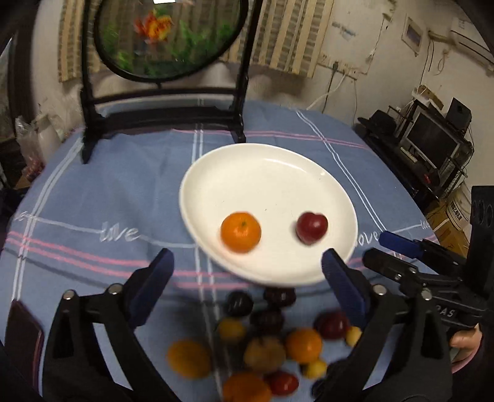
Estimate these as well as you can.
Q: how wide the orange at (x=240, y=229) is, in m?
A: 0.043 metres
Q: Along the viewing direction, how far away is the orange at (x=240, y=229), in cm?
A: 19.5 centimetres
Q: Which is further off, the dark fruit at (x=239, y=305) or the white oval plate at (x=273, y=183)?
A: the white oval plate
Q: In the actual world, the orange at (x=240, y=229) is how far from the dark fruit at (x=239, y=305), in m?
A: 0.078 metres
